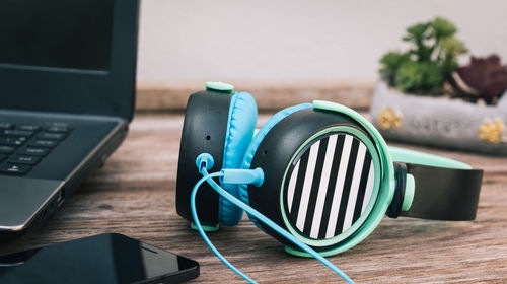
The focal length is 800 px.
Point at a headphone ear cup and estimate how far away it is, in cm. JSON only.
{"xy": [221, 143], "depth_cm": 47.2}
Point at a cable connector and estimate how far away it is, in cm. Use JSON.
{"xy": [242, 176], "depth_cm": 45.4}
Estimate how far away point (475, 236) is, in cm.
52.9
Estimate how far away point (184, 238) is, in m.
0.500
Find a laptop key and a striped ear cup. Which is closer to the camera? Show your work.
Laptop key: pixel (24, 160), depth: about 52.8 cm
Striped ear cup: pixel (321, 180), depth: about 47.0 cm
Compare the depths: 47.0 < 52.8
Closer to the camera: striped ear cup
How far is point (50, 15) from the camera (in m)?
0.620
